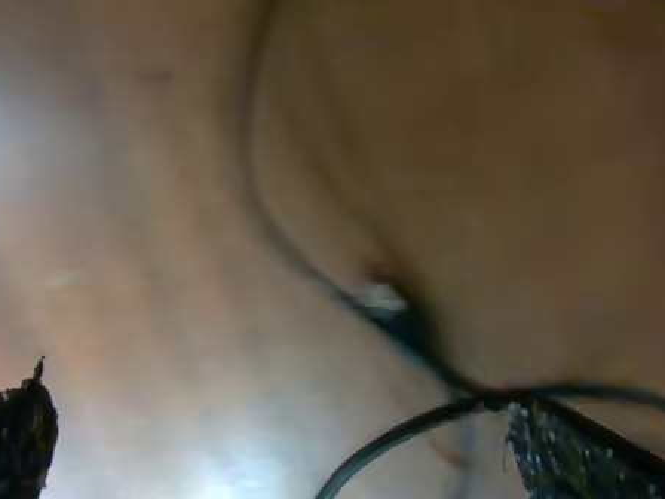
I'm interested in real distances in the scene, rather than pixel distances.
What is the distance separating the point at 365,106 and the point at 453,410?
0.378ft

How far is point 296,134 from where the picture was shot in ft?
0.527

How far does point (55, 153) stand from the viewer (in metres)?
0.173

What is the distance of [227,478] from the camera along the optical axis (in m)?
0.207

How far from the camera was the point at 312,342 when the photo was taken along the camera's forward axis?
0.601ft

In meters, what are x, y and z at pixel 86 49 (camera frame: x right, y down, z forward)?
(-0.086, -0.070, 0.160)

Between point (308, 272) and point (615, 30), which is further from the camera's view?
point (308, 272)

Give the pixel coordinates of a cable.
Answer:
[443, 413]

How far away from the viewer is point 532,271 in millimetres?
165

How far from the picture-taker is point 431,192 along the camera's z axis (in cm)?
16.1

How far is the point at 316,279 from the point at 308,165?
4.1cm

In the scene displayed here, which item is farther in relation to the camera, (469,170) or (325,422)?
(325,422)

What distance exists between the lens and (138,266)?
0.598 ft

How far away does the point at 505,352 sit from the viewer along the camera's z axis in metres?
0.175

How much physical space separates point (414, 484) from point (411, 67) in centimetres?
15.8

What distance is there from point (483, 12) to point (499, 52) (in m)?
0.013

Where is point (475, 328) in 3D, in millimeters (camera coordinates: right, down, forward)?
(50, 28, 174)

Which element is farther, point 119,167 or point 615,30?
point 119,167

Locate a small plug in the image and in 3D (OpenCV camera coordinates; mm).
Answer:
(391, 303), at (21, 19, 175)
